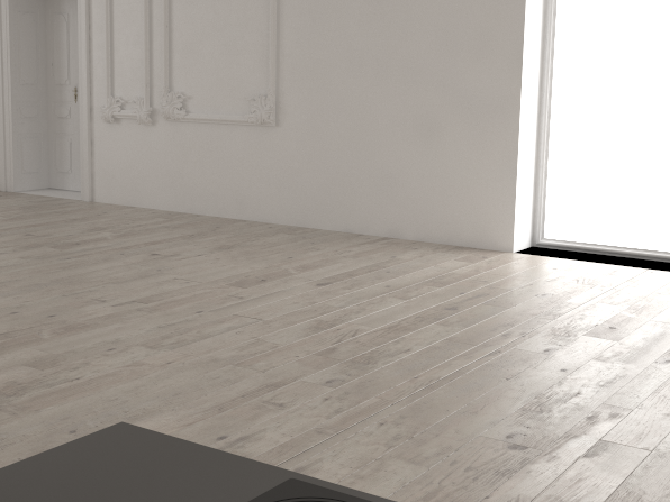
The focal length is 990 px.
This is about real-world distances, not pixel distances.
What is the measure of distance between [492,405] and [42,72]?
30.9 ft

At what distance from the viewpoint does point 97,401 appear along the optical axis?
4.59 meters

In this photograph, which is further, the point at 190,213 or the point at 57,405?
the point at 190,213

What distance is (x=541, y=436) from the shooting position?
14.2 ft

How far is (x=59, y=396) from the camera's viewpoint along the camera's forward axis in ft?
15.2

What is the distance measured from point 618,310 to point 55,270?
413 cm

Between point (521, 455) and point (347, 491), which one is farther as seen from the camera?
point (521, 455)

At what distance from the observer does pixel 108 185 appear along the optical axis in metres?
11.4

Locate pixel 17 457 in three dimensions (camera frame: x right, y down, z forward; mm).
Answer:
(-1259, 819, 3909)

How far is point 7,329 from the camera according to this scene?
5.81 meters

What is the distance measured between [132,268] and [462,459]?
426 cm

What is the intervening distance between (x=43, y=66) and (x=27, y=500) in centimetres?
1176

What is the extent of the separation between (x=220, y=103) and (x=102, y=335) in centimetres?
501

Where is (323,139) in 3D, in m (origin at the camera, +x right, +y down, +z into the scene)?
(-0.12, -1.09, 9.69)

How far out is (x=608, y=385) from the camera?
505 cm

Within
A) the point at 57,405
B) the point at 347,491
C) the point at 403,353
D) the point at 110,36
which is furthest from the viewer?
the point at 110,36

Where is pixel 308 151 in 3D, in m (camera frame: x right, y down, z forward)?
(-0.26, -0.99, 9.80)

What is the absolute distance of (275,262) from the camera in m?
8.09

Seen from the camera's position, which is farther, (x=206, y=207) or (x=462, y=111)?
(x=206, y=207)

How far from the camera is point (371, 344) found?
18.7 ft

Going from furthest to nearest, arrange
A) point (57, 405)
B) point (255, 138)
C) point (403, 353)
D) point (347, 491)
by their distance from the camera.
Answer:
point (255, 138) → point (403, 353) → point (57, 405) → point (347, 491)

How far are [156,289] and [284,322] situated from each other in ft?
4.23

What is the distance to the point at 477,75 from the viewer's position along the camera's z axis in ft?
28.6
